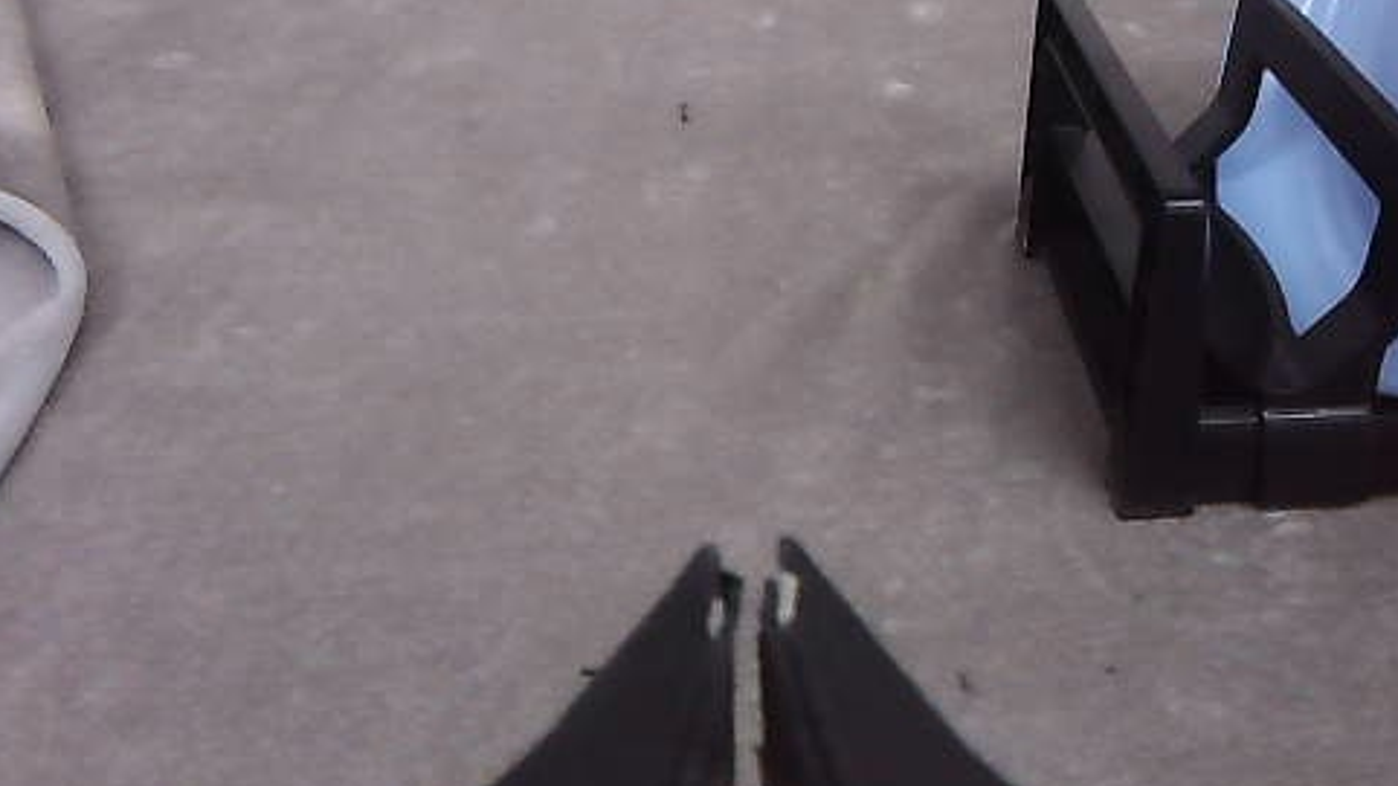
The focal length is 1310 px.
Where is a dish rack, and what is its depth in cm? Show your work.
Position in the image: (1228, 407)
Edges: (1313, 24), (1340, 501)
Size in the image = √((1340 − 1313)² + (501 − 24)²) = 478 px
Actual size ≈ 11.1 cm
Distance = focal length × actual size ÷ size in the image = 1310 × 11.1 ÷ 478 = 30.4 cm
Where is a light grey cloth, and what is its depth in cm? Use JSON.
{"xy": [546, 239], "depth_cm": 40.4}
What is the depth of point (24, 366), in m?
0.35
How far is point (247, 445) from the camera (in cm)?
32.8
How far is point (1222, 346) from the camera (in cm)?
29.8
